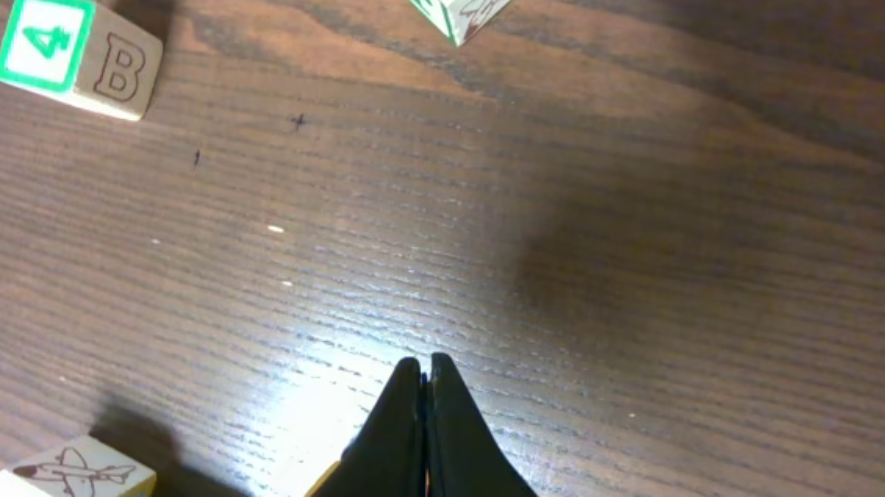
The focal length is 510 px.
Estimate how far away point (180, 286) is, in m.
0.17
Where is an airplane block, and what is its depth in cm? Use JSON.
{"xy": [82, 471], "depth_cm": 14.9}
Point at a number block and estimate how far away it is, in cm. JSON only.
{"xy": [78, 57], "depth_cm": 14.4}
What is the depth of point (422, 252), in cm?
15.1
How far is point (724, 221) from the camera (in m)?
0.14
